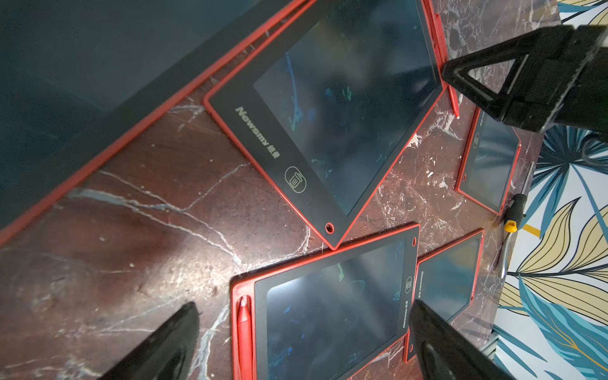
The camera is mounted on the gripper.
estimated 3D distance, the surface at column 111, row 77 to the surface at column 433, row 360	0.17 m.
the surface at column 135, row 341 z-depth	0.12 m.
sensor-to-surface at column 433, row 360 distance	0.08 m.
